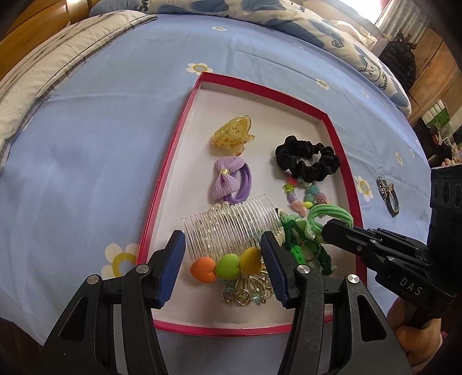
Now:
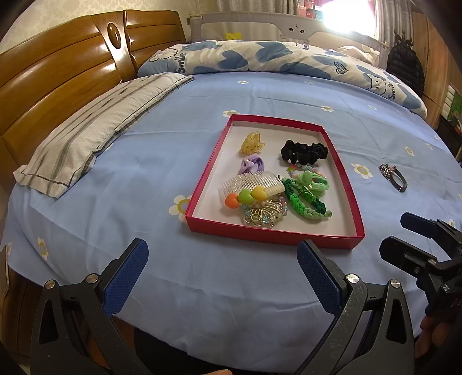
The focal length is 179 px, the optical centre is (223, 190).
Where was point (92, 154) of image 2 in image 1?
[5, 143]
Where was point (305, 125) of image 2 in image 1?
[303, 105]
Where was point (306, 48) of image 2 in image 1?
[302, 10]
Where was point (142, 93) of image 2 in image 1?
[82, 37]
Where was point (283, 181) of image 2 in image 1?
[284, 221]
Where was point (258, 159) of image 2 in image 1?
[244, 167]
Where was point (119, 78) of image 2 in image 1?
[66, 21]
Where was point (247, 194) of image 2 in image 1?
[231, 266]
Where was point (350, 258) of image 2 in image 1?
hidden
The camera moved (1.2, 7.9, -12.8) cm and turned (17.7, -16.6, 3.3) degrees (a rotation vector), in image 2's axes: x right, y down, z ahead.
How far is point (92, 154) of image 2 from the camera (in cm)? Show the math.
In image 1: (5, 143)
Lens distortion: too large to triangulate
Estimated depth ≈ 33.5 cm
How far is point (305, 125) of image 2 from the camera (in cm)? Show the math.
In image 1: (303, 105)
Lens distortion: too large to triangulate
Estimated depth ≈ 35.7 cm
